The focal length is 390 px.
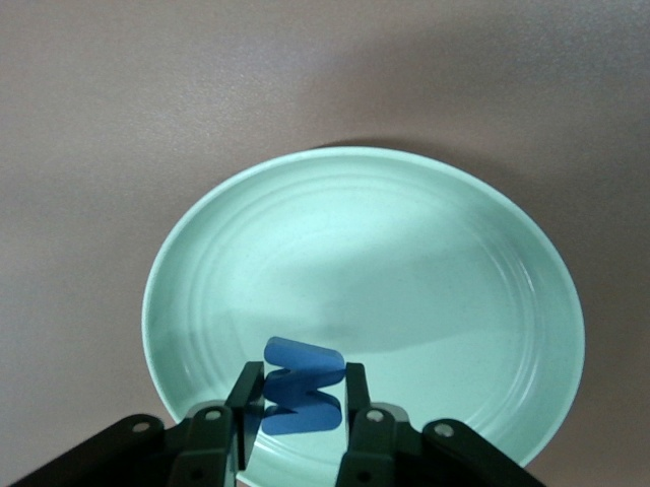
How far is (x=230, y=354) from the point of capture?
0.698ft

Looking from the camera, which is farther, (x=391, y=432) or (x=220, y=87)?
(x=220, y=87)

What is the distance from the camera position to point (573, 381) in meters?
0.170

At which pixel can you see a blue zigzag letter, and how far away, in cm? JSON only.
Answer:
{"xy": [300, 391], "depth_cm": 14.9}

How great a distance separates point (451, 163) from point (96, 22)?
16.3 cm

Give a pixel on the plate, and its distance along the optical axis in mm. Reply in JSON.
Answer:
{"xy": [406, 265], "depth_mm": 184}

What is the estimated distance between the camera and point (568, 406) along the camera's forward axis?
17.3cm

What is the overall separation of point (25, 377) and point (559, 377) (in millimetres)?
301

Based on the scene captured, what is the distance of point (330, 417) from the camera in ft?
0.497

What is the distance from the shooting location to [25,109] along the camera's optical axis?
182mm

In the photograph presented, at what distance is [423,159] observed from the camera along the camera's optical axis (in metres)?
0.144

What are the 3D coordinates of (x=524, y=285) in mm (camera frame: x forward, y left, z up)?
(173, -87, -17)

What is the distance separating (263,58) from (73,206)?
122mm

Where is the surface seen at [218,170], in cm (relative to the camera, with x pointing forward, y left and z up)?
(18.3, 5.1, 3.6)

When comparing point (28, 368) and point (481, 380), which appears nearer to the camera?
point (481, 380)

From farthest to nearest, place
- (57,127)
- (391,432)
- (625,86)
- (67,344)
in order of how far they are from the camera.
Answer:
(67,344)
(57,127)
(625,86)
(391,432)

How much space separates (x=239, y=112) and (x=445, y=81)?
0.290ft

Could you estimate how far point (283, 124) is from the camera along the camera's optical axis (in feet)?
0.566

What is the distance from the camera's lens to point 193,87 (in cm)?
17.1
